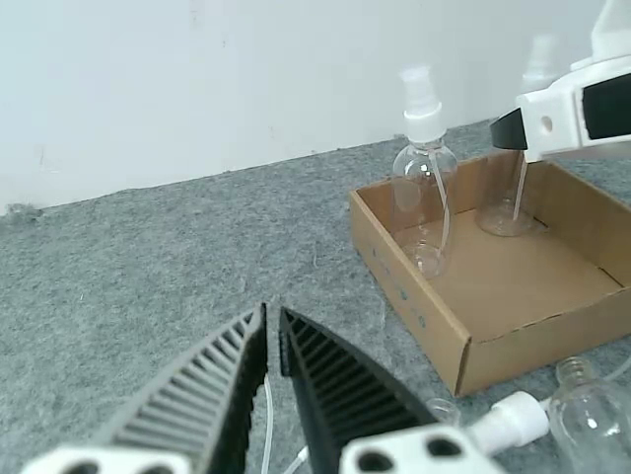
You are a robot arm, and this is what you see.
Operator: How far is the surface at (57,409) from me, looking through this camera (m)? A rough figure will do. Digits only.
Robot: 0.27
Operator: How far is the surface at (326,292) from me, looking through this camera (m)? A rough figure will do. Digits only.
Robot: 0.33
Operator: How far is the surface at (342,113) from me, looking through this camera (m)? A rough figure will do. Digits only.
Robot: 0.48
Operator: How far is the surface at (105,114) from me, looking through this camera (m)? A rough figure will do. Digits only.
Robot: 0.42
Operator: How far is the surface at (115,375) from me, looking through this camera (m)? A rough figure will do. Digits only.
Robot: 0.29
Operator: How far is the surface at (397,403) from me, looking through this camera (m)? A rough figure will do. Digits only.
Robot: 0.09
